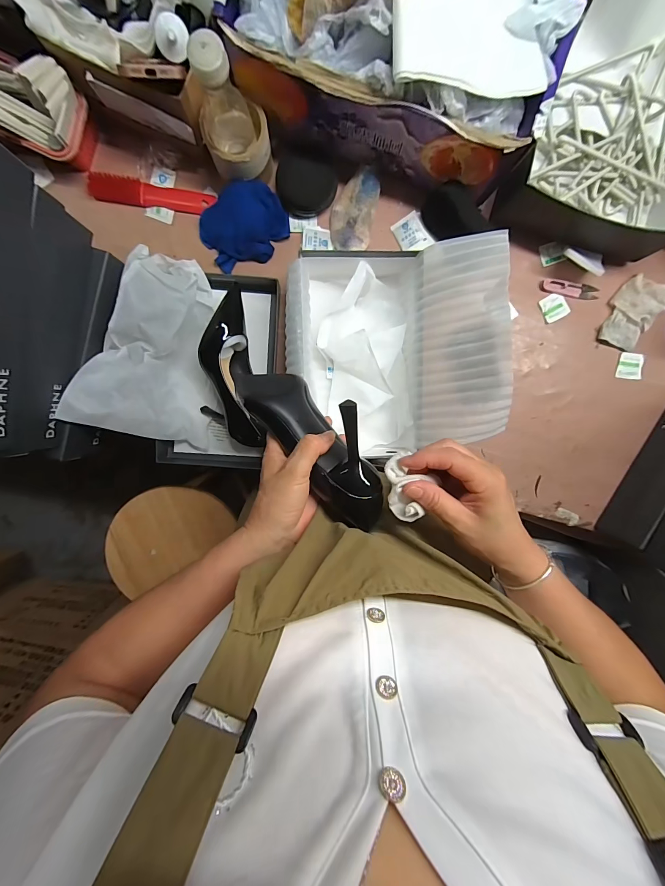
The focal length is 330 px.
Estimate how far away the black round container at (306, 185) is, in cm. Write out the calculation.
Opposite edges: (300, 154), (300, 219)
Physical size parallel to the image plane ≈ 10.3 cm
Size in the image = 219 - 154 = 65 px
Depth = focal length × physical size / size in the image = 330 × 10.3 / 65 = 52.3 cm
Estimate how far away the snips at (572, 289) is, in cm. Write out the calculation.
Opposite edges: (539, 284), (598, 295)
Physical size parallel to the image plane ≈ 10.4 cm
Size in the image = √((598 - 539)² + (295 - 284)²) = 60 px
Depth = focal length × physical size / size in the image = 330 × 10.4 / 60 = 57.2 cm
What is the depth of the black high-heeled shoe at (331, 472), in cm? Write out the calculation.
Opposite edges: (247, 374), (371, 529)
Physical size parallel to the image plane ≈ 18.6 cm
Size in the image = √((371 - 247)² + (529 - 374)²) = 198 px
Depth = focal length × physical size / size in the image = 330 × 18.6 / 198 = 31.0 cm
